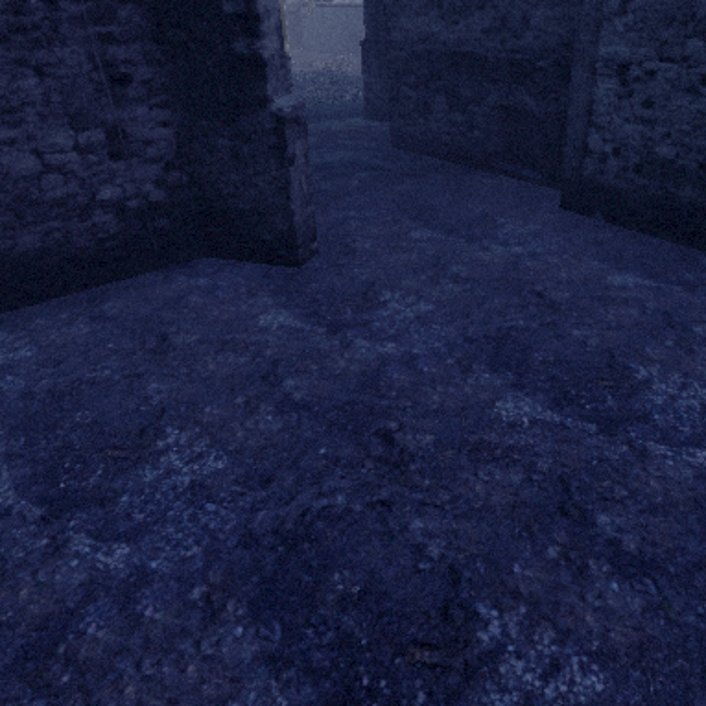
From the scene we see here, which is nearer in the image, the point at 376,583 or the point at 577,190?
the point at 376,583

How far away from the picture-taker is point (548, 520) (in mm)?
4484

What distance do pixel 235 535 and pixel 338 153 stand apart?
11.7 m

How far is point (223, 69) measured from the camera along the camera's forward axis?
7556 millimetres

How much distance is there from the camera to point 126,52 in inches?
299

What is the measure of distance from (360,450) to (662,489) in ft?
8.33

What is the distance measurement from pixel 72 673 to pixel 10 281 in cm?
573

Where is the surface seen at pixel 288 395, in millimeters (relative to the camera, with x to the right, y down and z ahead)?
(-618, 400, 6152)

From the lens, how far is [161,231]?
8.85m

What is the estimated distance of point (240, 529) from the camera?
476 cm

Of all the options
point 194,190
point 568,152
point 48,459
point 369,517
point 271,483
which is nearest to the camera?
point 369,517

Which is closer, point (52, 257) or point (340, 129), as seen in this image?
point (52, 257)

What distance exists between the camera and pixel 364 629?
396 centimetres

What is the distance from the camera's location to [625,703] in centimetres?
338

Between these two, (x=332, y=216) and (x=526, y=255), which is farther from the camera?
(x=332, y=216)

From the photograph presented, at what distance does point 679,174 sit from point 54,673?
9.03m

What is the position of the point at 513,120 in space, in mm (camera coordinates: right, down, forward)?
(3399, -4920, 11752)

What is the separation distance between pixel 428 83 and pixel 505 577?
1160 centimetres

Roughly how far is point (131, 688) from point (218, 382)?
3105mm

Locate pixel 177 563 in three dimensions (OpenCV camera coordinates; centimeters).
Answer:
(-122, 148, 457)

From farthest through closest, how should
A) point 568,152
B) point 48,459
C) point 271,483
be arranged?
point 568,152
point 48,459
point 271,483

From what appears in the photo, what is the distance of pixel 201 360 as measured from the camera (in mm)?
6859

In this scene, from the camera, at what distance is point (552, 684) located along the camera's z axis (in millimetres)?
3516
